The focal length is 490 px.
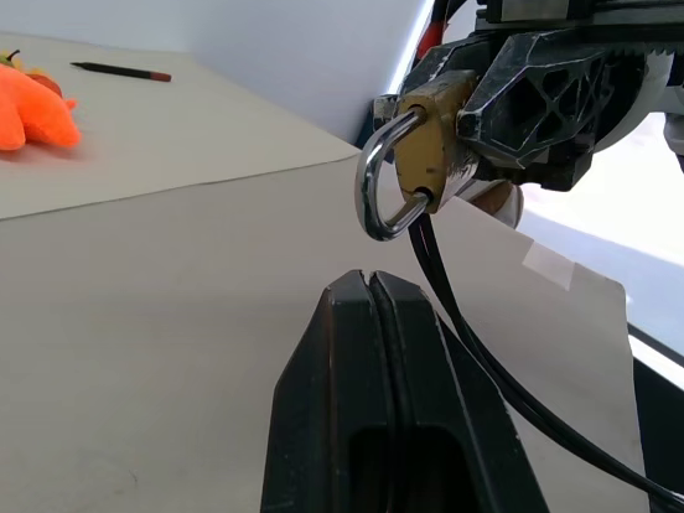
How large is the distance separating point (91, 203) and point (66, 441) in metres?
0.21

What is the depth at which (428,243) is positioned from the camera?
219mm

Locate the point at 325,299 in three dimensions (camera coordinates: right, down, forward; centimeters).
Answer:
(-0.3, 0.7, 8.1)

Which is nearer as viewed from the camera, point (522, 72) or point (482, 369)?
point (482, 369)

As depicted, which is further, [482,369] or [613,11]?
[613,11]

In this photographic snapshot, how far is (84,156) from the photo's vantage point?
396 millimetres

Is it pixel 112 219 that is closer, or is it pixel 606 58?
pixel 606 58

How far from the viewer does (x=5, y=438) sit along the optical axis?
0.552ft

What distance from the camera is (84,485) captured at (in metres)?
0.17

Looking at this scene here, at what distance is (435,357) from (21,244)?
0.28 meters

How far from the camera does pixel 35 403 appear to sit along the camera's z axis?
18.5 cm

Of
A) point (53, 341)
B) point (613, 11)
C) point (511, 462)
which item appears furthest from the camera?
point (53, 341)

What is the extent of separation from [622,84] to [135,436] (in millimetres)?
212

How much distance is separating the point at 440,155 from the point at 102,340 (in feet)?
0.64

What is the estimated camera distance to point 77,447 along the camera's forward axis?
6.92 inches

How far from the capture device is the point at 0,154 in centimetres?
34.8

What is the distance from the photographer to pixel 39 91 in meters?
0.38

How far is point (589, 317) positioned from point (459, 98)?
0.46 m

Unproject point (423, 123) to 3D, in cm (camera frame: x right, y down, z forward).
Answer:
(1.6, -2.7, 10.0)

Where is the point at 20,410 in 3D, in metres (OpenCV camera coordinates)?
(-0.123, 0.059, 0.180)

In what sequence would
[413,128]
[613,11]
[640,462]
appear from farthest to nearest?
1. [640,462]
2. [613,11]
3. [413,128]

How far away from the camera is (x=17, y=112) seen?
14.20 inches
